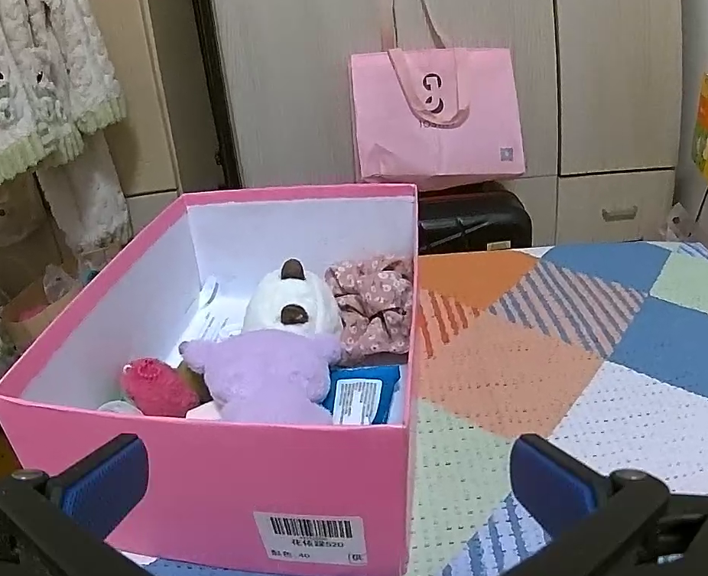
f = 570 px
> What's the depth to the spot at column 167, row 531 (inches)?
That's 10.1 in.
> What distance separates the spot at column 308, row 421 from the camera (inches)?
I'd say 12.2 in.
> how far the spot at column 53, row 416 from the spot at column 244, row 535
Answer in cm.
Just about 10.5 cm.
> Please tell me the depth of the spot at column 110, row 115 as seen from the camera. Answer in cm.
Its depth is about 103.1 cm.
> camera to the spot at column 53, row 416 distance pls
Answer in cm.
Depth: 22.7 cm.
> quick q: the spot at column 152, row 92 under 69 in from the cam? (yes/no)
yes
